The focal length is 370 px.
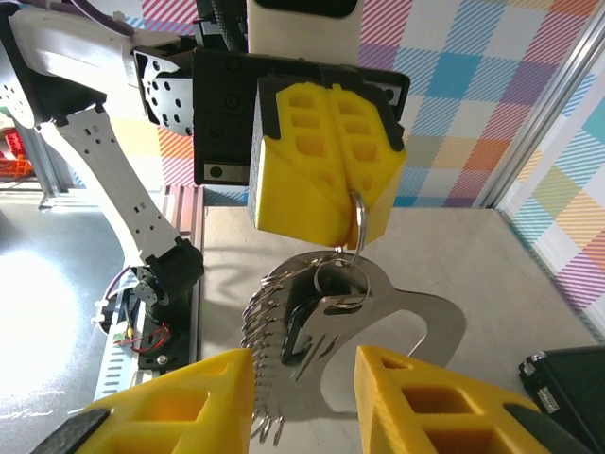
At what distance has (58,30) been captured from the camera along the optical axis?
321 millimetres

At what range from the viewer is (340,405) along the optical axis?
0.530 metres

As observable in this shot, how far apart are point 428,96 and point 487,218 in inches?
13.74

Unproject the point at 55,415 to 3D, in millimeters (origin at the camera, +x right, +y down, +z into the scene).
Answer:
(-309, 238, 468)

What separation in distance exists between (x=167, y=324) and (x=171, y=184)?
0.355 meters

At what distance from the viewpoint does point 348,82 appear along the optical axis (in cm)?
14.7

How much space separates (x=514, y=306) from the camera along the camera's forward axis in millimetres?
711

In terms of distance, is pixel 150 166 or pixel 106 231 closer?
pixel 106 231

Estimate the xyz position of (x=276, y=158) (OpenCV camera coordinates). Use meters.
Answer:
(-0.007, -0.021, 0.114)

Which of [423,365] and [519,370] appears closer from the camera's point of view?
[423,365]

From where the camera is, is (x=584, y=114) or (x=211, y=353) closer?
(x=211, y=353)

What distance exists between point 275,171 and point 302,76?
2.31 inches

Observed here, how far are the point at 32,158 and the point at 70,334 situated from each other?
0.359 meters

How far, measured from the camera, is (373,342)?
611mm

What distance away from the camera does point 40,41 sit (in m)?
0.334

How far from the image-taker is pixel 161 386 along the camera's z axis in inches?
2.86

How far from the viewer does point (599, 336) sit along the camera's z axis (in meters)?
0.692

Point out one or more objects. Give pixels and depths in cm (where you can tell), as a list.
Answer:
- silver keyring [417,318]
- small black key [296,332]: 13.3 cm
